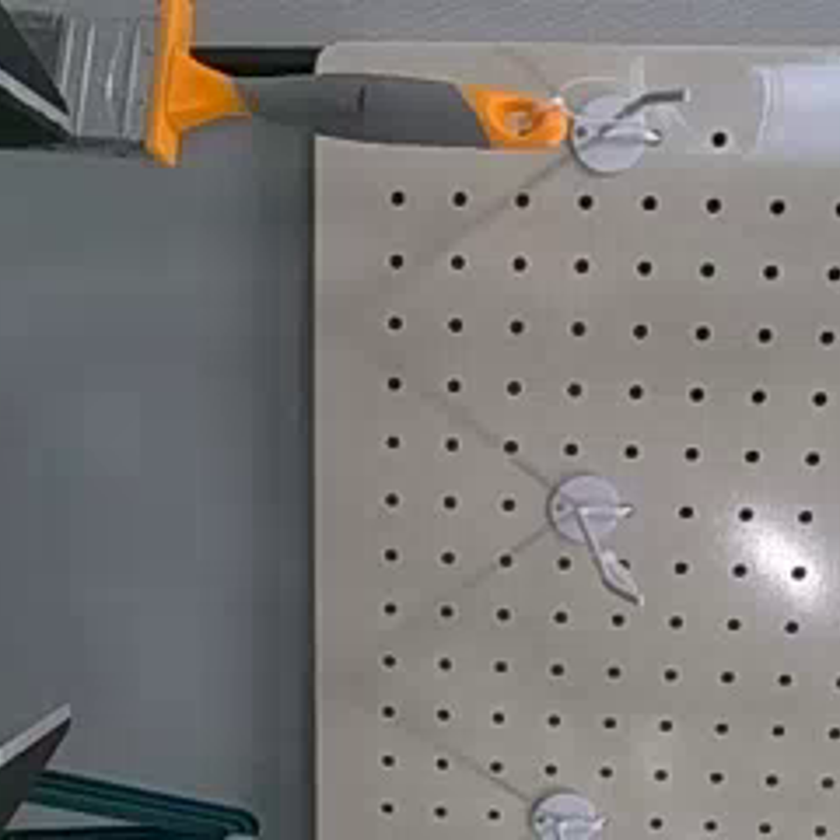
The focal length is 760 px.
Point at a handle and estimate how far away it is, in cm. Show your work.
Position in the image: (355, 106)
Opposite edges: (242, 100), (566, 120)
Apparent size = √((566 - 242)² + (120 - 100)²) = 325 px
Real size ≈ 11.4 cm
Distance from the camera = focal length · real size / apparent size = 760 · 11.4 / 325 = 26.7 cm
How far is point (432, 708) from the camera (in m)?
0.399
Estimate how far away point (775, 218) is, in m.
0.345
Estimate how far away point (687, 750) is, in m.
0.396
